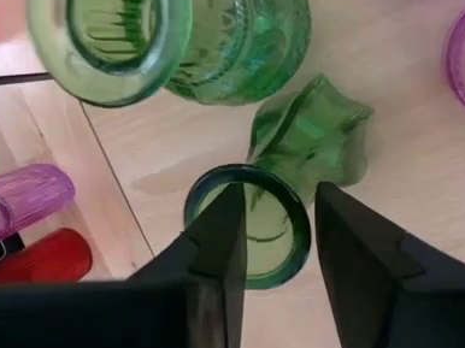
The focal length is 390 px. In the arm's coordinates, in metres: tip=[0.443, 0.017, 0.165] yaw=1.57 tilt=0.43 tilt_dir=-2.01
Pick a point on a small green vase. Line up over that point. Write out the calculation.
Small green vase: pixel (266, 247)
Spot straight below the gripper: (272, 204)
Error right in the picture ~ -0.001 m
Error up in the picture ~ -0.012 m
Picture right, in the arm's axes = (cos(yaw), sin(yaw)) = (cos(1.57), sin(1.57)) = (0.001, 1.000)
Picture up, in the arm's axes = (-sin(yaw), cos(yaw)) = (-1.000, 0.001)
Move = error right * picture right + error up * picture up = -0.001 * (0.001, 1.000) + (-0.012) * (-1.000, 0.001) = (0.012, -0.001) m
Target = tip + move = (0.443, 0.017) + (0.012, -0.001) = (0.455, 0.016) m
Length of the move = sqrt(0.012**2 + (-0.001)**2) = 0.012 m
Lined up before the move (within 0.02 m)? 0.012 < 0.02, so yes
